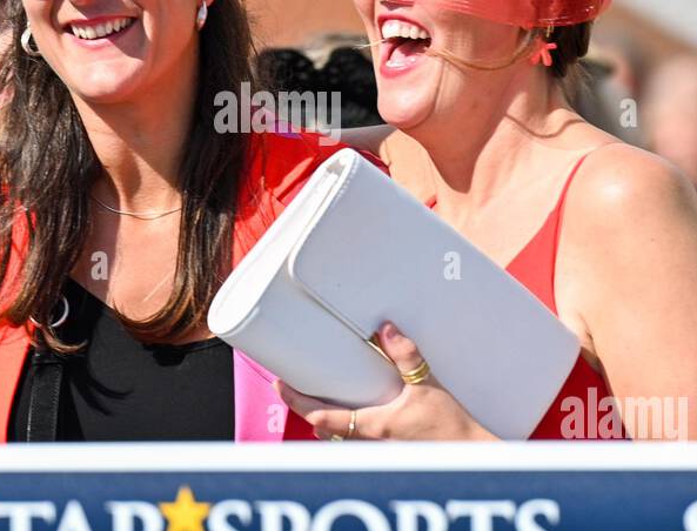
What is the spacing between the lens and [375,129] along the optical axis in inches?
134

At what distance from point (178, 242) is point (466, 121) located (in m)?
0.45

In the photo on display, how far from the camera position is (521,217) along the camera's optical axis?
2.94 m

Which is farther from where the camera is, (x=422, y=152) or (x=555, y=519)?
(x=422, y=152)

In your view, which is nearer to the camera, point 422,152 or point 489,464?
point 489,464

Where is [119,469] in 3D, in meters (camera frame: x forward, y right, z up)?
(2.64, -0.29, -0.26)

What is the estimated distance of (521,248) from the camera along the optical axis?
2904 millimetres

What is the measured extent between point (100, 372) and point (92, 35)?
0.47 meters

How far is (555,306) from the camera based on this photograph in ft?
9.43

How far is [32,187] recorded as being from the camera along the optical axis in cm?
300

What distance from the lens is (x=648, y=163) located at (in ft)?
9.48

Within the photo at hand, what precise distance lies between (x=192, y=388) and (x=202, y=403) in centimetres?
3

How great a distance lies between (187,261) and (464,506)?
1.91 feet

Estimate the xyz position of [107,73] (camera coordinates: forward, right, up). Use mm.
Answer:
(2909, -336, 267)

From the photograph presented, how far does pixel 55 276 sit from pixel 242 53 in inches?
18.2

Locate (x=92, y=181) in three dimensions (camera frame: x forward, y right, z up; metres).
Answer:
(3.05, -0.37, 0.12)

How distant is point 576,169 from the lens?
291 cm

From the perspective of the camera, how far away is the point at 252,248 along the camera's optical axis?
296cm

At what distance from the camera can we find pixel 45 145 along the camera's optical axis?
9.95 feet

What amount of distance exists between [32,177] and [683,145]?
12.2ft

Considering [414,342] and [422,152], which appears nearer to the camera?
[414,342]
